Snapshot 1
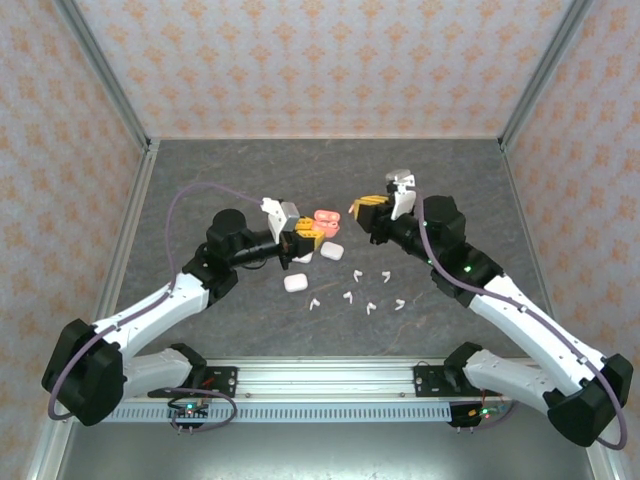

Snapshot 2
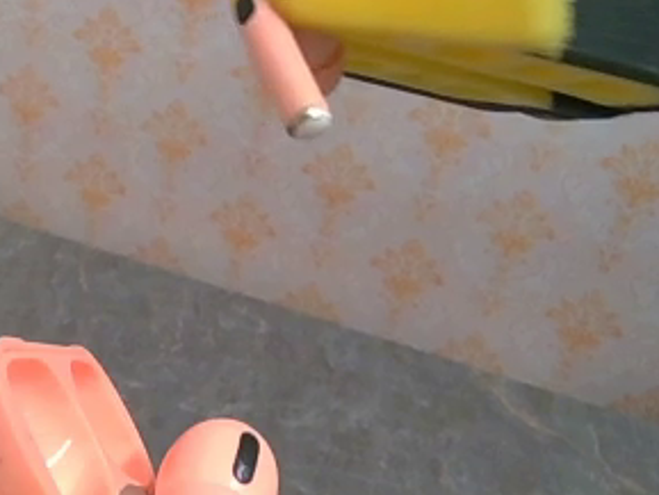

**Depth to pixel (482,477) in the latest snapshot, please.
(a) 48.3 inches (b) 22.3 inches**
(b) 22.3 inches

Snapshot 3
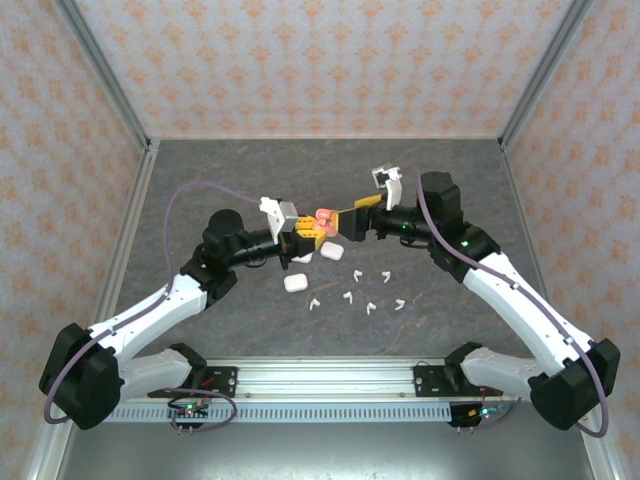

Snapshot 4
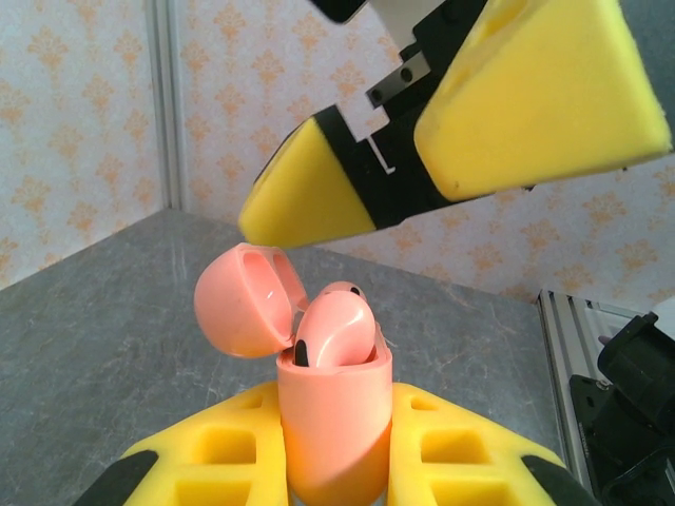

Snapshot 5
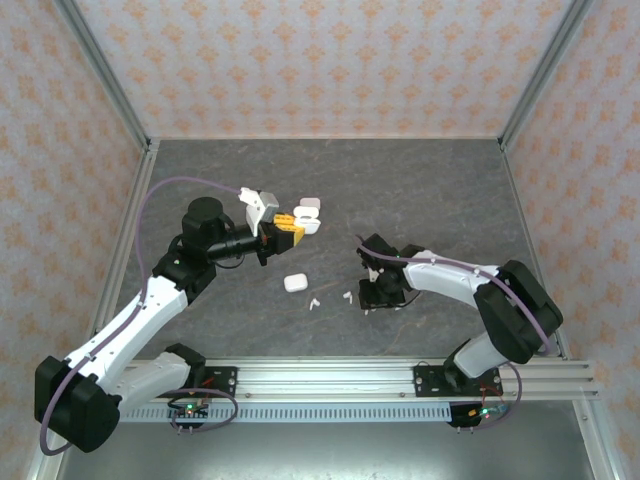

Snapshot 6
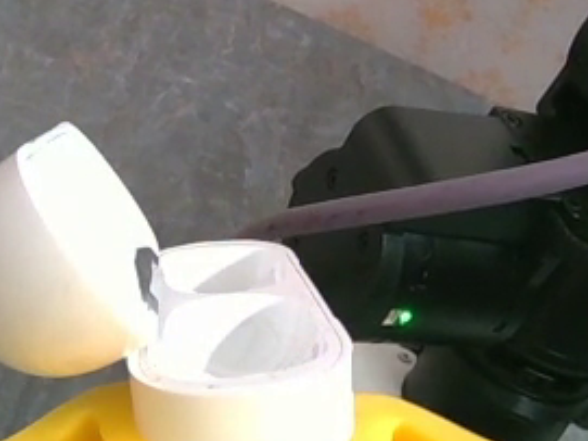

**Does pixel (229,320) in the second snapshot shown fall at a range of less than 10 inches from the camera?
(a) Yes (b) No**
(b) No

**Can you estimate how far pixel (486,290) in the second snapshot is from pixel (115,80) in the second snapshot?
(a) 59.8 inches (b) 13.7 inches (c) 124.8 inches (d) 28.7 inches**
(b) 13.7 inches

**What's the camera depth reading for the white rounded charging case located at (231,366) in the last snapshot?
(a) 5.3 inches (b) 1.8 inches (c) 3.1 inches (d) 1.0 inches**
(c) 3.1 inches

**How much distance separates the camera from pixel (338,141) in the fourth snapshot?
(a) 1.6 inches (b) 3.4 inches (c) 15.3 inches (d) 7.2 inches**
(d) 7.2 inches

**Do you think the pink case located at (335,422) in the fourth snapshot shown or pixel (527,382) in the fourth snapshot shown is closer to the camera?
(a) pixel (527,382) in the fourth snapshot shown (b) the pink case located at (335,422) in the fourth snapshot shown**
(b) the pink case located at (335,422) in the fourth snapshot shown

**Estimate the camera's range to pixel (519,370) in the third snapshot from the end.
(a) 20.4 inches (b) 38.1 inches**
(a) 20.4 inches

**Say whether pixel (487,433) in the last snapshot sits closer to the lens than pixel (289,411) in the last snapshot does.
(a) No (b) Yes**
(a) No

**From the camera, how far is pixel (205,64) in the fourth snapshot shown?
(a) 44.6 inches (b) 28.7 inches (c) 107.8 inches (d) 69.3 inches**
(b) 28.7 inches

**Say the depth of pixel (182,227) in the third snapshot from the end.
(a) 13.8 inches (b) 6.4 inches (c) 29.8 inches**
(c) 29.8 inches

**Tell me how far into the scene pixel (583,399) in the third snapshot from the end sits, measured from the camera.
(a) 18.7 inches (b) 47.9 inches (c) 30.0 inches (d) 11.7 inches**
(a) 18.7 inches

